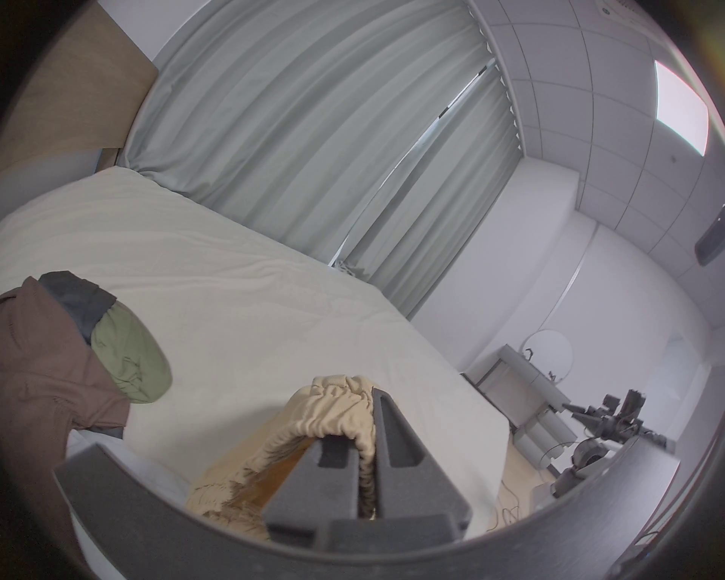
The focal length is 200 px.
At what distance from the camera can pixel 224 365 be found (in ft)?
0.906

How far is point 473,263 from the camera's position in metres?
2.025

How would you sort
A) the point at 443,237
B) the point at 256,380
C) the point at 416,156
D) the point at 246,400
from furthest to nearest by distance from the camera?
the point at 443,237, the point at 416,156, the point at 256,380, the point at 246,400

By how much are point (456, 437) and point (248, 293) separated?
740 mm

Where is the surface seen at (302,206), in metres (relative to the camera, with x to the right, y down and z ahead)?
(-0.356, -0.501, 1.090)

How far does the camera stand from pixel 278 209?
1028 mm

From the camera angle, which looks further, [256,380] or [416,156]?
[416,156]

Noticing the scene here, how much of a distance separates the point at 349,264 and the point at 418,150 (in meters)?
1.003

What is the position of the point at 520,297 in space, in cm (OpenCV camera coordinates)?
(180.2, 8.2, 184.7)

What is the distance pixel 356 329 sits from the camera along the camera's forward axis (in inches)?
29.44

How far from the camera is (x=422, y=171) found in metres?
1.284

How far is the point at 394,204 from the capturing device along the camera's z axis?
136.8 cm

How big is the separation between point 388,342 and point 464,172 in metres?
1.669

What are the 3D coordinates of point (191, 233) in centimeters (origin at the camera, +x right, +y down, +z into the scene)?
(-57.4, -19.2, 51.4)

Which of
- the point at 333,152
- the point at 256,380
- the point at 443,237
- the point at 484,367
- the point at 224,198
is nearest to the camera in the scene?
the point at 256,380

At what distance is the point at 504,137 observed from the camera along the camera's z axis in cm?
147.7

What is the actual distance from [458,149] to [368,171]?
877 mm

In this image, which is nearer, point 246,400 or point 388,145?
point 246,400

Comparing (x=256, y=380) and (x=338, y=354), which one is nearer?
(x=256, y=380)

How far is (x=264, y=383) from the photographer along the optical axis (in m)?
0.304

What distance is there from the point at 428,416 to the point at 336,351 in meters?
0.334

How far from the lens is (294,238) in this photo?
118.4 cm

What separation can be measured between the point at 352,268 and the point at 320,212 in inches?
20.20
